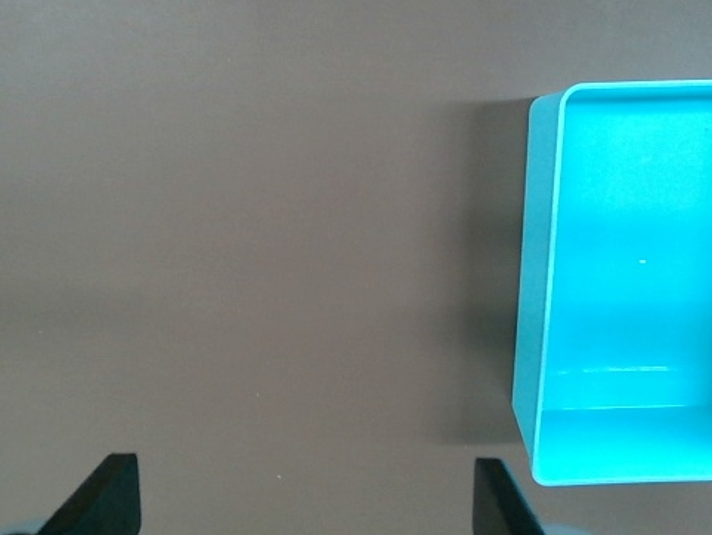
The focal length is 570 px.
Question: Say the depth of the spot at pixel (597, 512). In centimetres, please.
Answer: That's 60.4 centimetres.

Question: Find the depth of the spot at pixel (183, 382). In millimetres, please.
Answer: I'd estimate 556 millimetres.

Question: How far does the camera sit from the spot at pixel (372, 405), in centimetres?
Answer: Depth: 56.6 centimetres.

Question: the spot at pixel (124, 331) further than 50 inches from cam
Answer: no

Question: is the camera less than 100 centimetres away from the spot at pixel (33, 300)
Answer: yes

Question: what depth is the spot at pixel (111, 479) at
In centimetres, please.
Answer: Roughly 13.3 centimetres from the viewpoint.

